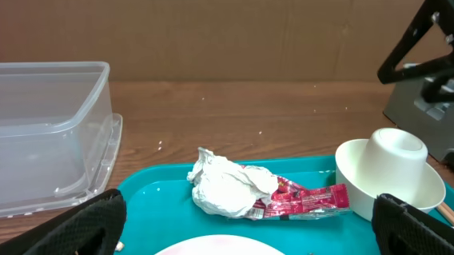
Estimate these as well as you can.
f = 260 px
From the camera's view, to which side is the gripper displaced from the red-and-white wrapper, left or right?
[A] right [B] left
Answer:
[B]
Camera's-eye view: which sideways move, left or right, would risk hitting the red-and-white wrapper?
[A] right [B] left
Answer:
[A]
